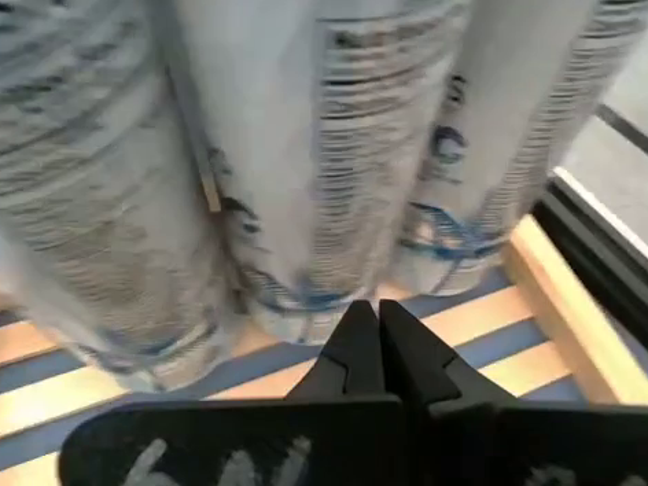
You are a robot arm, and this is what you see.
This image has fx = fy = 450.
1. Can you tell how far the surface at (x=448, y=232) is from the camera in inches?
~5.8 inches.
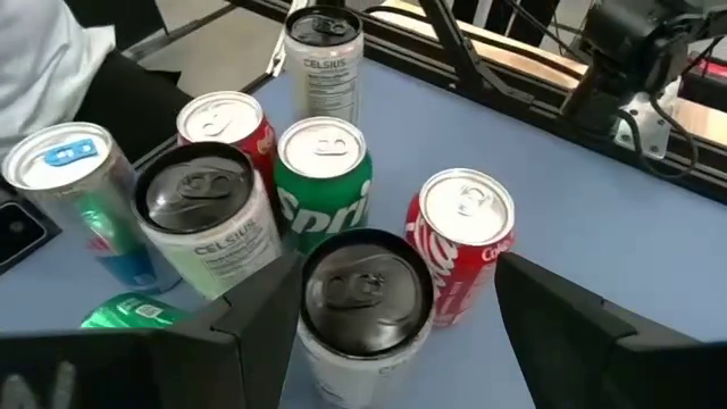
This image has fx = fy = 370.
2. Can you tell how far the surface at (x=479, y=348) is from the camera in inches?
~11.0 inches.
